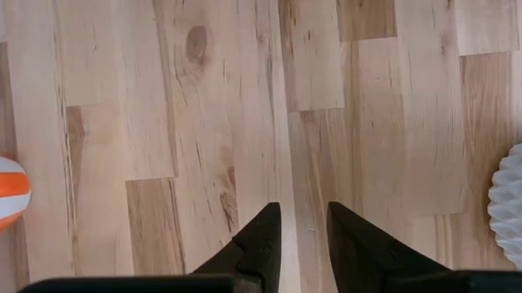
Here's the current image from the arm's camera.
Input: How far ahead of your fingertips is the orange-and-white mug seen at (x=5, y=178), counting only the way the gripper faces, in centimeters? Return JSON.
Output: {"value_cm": 6}
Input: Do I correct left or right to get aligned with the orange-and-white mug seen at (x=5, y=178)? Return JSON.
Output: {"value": "left"}
